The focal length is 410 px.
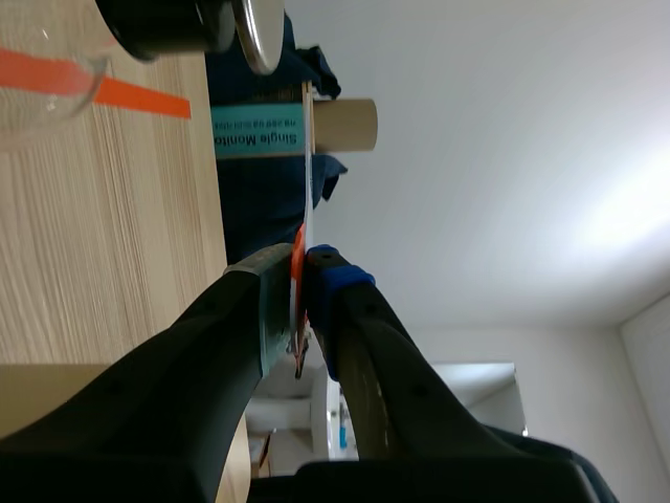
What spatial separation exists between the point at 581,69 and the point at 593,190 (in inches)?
21.46

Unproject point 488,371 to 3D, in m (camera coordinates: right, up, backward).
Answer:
(0.933, -0.777, -2.592)

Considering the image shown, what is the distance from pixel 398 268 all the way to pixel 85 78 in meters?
1.917

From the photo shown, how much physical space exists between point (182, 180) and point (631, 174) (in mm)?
1518

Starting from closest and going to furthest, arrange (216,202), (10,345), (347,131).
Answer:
(10,345) < (216,202) < (347,131)

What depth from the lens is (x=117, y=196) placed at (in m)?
0.296

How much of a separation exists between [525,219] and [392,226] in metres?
0.527

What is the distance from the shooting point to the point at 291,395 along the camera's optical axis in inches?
103.45

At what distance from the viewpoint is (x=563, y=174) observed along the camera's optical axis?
139.7 cm

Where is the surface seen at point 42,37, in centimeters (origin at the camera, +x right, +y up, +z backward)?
(-8.0, 5.7, -10.8)

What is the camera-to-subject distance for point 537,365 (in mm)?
2548

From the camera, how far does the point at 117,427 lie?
5.5 centimetres

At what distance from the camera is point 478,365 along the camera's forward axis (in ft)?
8.467

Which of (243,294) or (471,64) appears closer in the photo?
(243,294)

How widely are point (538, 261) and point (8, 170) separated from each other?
2020 mm

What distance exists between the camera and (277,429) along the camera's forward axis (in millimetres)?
2437

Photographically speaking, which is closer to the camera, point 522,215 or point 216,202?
point 216,202

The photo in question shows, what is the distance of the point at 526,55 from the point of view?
103.4 cm

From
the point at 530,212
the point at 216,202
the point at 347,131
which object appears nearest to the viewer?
the point at 216,202

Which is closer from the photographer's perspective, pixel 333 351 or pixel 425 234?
pixel 333 351

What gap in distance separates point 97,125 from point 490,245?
1.734 meters

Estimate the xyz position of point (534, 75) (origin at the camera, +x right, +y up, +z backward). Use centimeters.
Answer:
(51.5, 46.2, -108.2)

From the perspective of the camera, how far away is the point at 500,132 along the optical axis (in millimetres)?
1249
